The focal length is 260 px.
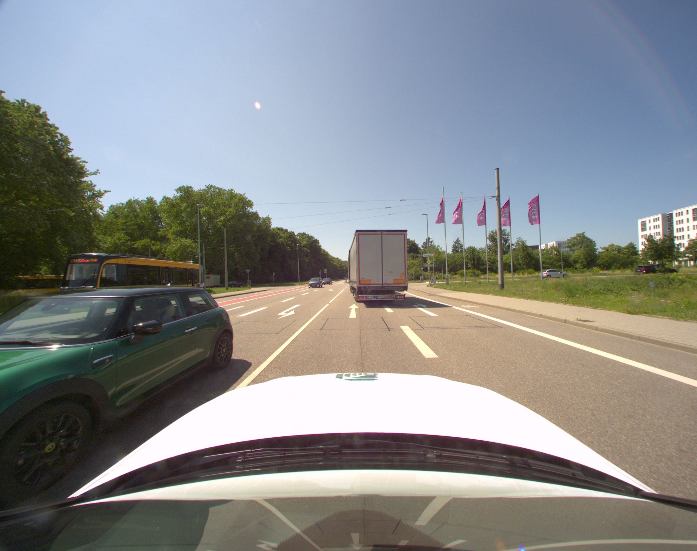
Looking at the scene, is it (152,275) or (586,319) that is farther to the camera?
(152,275)

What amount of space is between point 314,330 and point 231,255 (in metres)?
56.5

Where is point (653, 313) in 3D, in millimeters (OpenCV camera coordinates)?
(8914, 1173, 7756)

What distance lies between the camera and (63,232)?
25.9 meters

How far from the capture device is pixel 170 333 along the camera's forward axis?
3.24 metres

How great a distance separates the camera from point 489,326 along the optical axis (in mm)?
7373

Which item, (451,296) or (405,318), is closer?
(405,318)

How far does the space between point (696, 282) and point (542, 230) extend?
1593 cm

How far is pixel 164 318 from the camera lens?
362 cm

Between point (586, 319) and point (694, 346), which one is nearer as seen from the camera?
point (694, 346)

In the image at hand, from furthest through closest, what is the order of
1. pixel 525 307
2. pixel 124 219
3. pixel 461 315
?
1. pixel 124 219
2. pixel 525 307
3. pixel 461 315

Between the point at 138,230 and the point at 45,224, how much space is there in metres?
52.0

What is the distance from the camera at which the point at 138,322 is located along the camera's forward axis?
11.6 ft

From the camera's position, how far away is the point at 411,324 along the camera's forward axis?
7965mm

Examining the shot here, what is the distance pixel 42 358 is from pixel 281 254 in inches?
2687

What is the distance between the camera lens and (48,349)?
2.16 metres

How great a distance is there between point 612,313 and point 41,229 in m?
37.2

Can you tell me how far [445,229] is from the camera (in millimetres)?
32594

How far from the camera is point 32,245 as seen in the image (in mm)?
24436

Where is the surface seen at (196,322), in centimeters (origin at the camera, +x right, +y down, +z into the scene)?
(-227, 69, 378)

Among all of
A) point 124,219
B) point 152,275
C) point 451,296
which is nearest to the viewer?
point 451,296

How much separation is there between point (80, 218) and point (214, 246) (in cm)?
2196

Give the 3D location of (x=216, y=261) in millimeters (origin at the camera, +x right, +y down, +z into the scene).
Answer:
(-28519, -2598, 54382)
